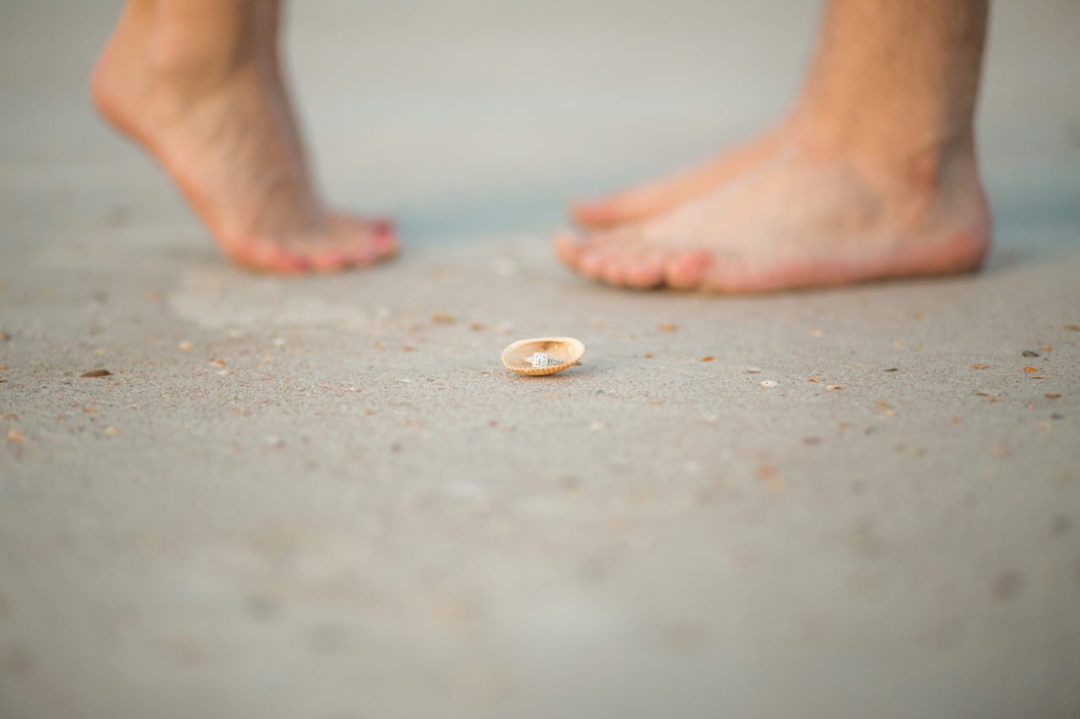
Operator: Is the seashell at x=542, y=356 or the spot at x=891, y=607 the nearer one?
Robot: the spot at x=891, y=607
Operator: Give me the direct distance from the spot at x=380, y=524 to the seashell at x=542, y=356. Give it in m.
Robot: approximately 0.147 m
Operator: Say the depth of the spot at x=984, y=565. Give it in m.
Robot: approximately 0.522 m
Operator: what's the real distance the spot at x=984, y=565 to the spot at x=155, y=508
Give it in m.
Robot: approximately 0.306 m
